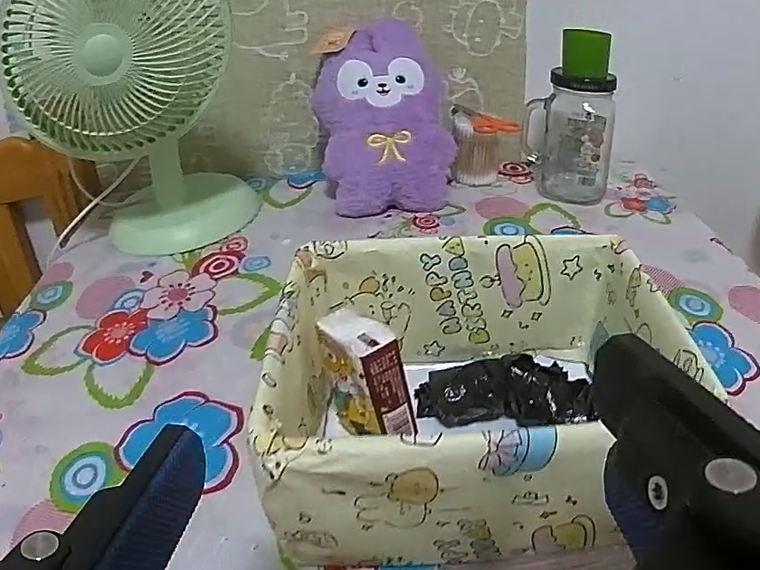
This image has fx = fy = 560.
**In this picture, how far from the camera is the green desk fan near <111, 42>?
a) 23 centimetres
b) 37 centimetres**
b)

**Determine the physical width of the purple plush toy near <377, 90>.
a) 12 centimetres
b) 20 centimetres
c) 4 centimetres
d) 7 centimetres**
a)

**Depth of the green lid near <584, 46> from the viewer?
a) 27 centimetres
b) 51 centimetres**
b)

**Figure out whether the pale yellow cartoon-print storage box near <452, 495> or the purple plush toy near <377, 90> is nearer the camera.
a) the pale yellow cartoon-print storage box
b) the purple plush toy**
a)

